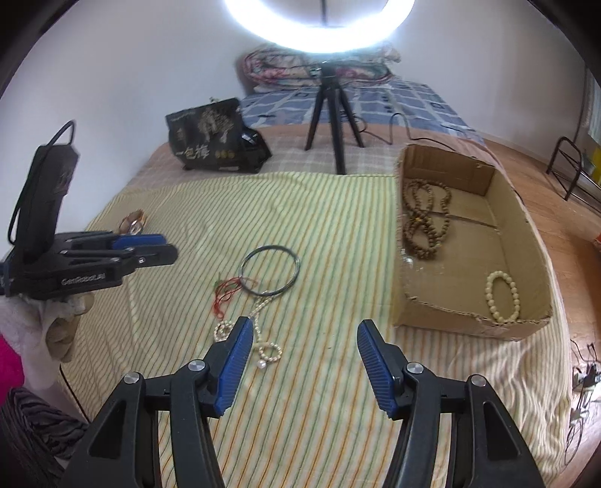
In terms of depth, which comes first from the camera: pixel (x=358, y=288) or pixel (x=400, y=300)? pixel (x=400, y=300)
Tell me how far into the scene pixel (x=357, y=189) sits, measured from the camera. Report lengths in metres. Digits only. 0.325
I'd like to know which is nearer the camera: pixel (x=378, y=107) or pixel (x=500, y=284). pixel (x=500, y=284)
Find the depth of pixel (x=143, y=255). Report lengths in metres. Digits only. 0.154
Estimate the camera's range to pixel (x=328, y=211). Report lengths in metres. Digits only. 0.305
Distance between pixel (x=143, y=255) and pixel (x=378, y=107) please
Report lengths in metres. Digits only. 0.812
